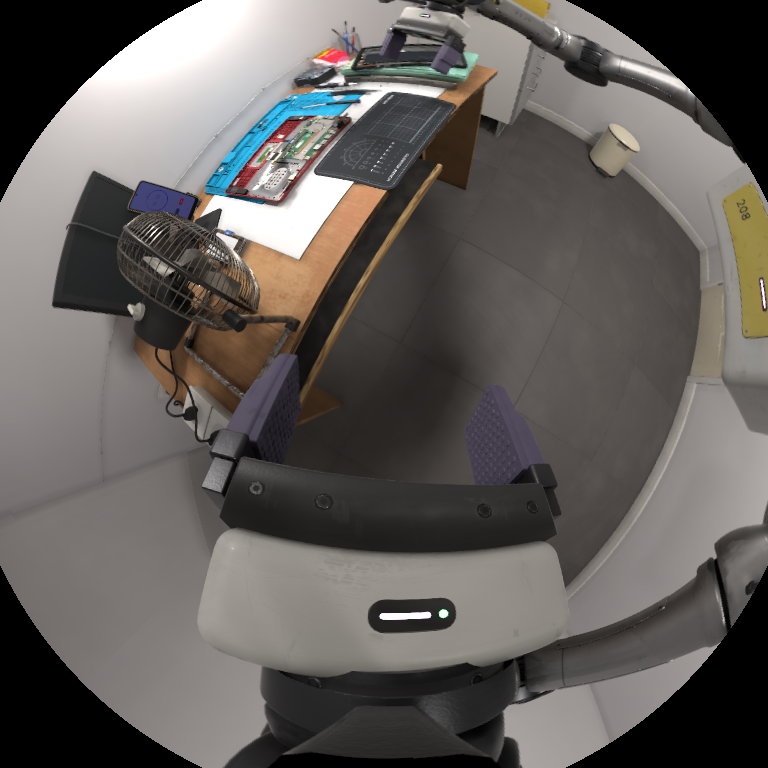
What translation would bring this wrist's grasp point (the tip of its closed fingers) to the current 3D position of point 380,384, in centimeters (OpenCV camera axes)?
(-1.9, -0.5, 103.1)

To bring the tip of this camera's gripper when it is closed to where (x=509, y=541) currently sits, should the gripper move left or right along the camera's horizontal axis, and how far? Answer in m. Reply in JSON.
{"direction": "right", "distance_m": 0.030}

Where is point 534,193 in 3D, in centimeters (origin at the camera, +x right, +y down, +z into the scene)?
(84.1, -106.5, 97.3)

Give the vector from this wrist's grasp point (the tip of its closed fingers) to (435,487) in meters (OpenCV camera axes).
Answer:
(0.011, 0.021, -0.065)

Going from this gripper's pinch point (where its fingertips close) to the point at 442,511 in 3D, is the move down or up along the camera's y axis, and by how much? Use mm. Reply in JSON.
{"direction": "down", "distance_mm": 26}

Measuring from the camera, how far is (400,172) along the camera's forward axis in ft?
1.214

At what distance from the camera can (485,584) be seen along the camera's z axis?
4.4 centimetres

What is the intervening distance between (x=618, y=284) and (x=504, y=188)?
83.7cm

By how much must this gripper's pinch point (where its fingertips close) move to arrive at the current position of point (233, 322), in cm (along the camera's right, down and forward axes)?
(-17.5, -7.7, 12.0)

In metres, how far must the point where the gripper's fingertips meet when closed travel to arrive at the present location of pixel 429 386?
1.018

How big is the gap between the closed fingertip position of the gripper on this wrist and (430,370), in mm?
1017

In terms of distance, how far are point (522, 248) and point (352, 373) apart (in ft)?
3.457

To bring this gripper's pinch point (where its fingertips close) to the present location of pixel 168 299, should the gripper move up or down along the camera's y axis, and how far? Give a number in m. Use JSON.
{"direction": "up", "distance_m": 0.122}

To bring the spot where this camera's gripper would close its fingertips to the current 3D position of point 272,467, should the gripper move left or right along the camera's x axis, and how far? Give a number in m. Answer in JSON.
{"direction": "left", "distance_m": 0.033}

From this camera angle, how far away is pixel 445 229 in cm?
107.1

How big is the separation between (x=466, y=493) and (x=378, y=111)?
2.428 feet

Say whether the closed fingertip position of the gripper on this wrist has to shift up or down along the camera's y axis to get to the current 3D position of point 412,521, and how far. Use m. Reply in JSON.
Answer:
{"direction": "down", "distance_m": 0.027}

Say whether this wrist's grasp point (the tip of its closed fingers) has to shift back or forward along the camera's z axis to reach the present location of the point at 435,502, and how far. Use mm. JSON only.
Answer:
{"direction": "back", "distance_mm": 69}

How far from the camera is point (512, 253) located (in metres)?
1.029

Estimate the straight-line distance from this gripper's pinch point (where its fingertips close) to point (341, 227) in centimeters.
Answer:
39.8
